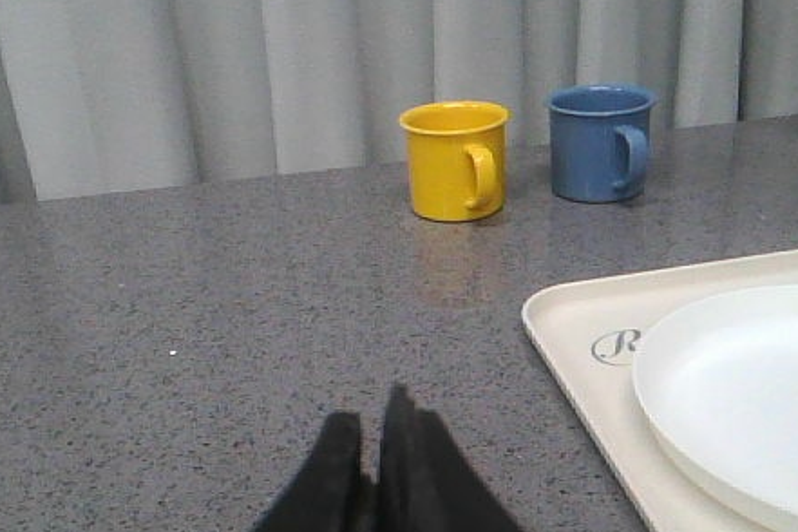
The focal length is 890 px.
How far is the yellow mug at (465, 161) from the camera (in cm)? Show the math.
Real size: about 6.6 cm
Opposite edges: (409, 161), (503, 161)
Size in the image = 503 - 409 = 94 px
Depth = focal length * real size / size in the image = 890 * 6.6 / 94 = 62.5 cm
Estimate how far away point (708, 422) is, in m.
0.389
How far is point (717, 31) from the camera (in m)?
0.749
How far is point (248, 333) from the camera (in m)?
0.499
